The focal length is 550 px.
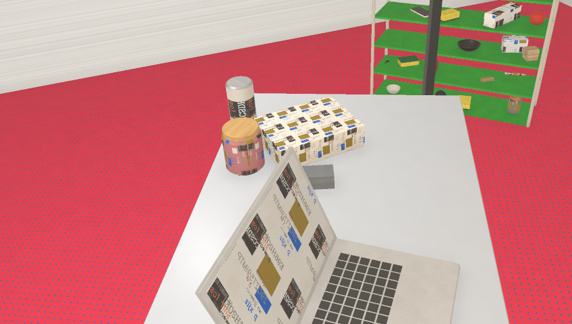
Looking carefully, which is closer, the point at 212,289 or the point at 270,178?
the point at 212,289

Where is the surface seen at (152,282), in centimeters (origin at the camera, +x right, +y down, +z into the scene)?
(-54.1, 48.9, 223.7)

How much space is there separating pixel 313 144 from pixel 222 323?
1.895 ft

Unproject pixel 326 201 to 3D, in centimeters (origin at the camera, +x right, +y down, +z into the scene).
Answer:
(8.2, 8.1, 113.2)

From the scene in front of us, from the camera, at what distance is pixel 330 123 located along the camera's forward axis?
1268mm

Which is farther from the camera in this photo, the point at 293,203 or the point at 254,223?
the point at 293,203

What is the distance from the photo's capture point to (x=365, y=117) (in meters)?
1.390

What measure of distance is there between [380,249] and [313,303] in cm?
17.0

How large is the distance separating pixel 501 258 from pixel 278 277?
164.1 centimetres

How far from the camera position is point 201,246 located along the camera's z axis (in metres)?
1.049

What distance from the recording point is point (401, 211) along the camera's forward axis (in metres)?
1.091

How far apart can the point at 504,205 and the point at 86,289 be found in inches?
72.12

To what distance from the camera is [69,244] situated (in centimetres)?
246.0

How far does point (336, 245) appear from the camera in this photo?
1.009 m

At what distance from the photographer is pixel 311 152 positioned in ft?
4.025

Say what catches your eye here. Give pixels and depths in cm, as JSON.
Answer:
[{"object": "can", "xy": [241, 97], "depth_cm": 131.8}, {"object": "box", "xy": [311, 131], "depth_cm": 124.5}, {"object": "jar", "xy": [243, 146], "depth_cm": 117.1}]

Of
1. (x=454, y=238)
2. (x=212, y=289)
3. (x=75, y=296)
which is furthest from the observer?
(x=75, y=296)

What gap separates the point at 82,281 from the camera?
2.267m
